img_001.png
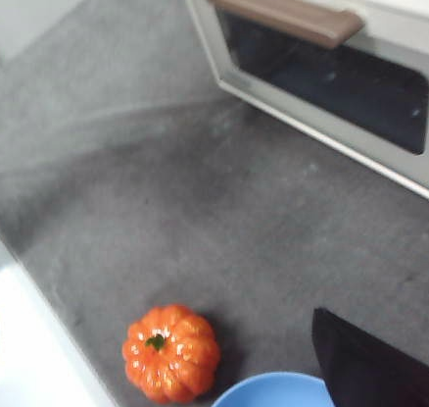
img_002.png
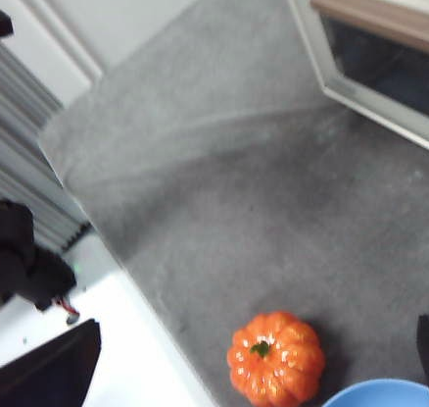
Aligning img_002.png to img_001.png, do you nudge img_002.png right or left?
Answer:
Left
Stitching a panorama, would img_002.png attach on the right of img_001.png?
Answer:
No
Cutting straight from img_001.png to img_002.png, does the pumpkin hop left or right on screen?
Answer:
Right
